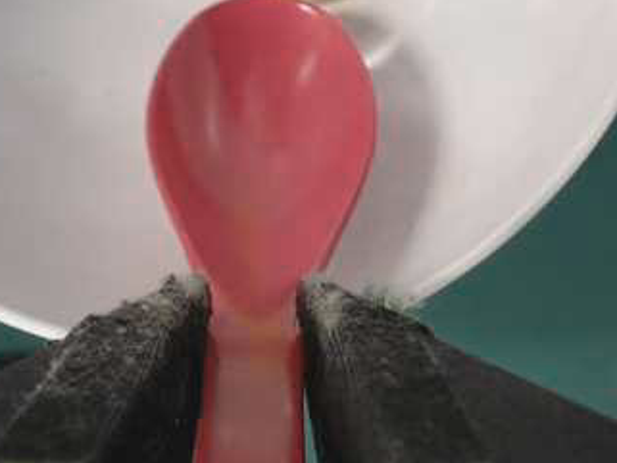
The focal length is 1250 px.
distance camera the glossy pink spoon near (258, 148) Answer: 19.4 centimetres
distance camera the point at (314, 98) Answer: 19.9 centimetres
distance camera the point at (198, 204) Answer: 18.8 centimetres
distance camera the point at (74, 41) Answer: 24.0 centimetres
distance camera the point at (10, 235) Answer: 21.2 centimetres
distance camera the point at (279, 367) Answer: 16.5 centimetres
